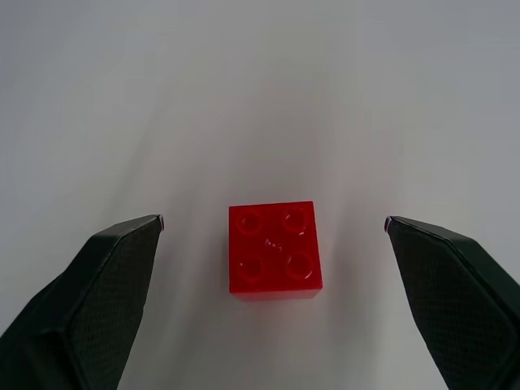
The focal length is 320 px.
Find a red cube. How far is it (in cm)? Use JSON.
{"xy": [275, 250], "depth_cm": 9.9}
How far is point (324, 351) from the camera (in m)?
0.111
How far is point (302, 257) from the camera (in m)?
0.097
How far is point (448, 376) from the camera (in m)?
0.070
